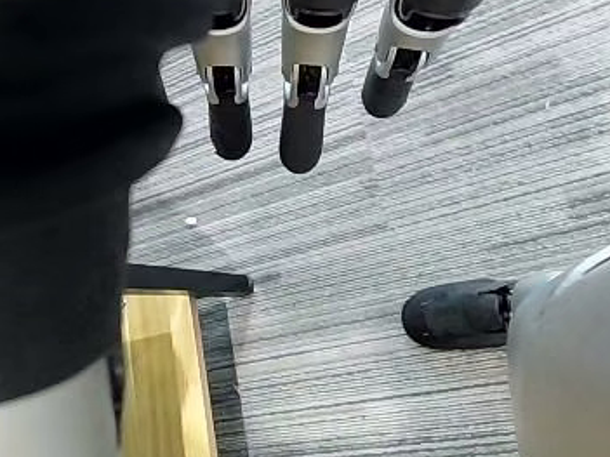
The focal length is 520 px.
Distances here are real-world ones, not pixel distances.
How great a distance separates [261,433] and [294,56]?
563 mm

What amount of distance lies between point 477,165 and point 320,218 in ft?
0.585

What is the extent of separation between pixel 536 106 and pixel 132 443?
0.526 m

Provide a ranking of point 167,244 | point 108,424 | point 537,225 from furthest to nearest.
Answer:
point 167,244 > point 537,225 > point 108,424

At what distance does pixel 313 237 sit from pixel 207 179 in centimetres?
17.0

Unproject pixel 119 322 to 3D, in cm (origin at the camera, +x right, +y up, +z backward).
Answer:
(-2.5, -1.2, -6.9)

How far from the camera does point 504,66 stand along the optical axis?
1.808 ft

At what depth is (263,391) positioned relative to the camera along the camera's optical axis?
0.623 metres

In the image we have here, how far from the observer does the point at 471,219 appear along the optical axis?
21.62 inches

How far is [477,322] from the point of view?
0.513 metres

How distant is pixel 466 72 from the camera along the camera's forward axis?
0.564m

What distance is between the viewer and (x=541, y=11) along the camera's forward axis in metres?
0.543

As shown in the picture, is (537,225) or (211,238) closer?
(537,225)

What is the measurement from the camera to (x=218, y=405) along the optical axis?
2.113 ft

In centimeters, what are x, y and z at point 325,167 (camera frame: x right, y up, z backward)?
(2.4, 7.2, -61.6)

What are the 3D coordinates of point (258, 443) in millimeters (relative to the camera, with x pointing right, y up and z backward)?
(-55, -245, -621)

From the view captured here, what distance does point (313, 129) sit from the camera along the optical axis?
163mm

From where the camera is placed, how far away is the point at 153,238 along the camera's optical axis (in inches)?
27.77

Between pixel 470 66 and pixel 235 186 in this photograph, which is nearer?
pixel 470 66

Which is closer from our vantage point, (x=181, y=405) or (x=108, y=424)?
(x=108, y=424)

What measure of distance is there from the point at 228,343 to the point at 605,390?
0.555 m

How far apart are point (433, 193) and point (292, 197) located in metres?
0.163

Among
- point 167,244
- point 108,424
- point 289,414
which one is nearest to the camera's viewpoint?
point 108,424
